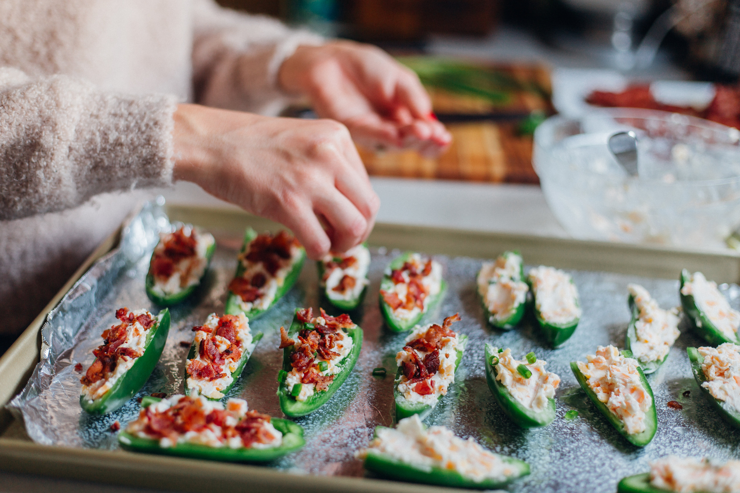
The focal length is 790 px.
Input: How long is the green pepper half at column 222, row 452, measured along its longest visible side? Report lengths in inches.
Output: 2.9
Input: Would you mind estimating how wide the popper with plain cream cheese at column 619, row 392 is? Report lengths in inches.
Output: 1.0
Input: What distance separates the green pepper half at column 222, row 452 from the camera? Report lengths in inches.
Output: 12.2
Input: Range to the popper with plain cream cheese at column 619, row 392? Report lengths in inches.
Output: 13.8
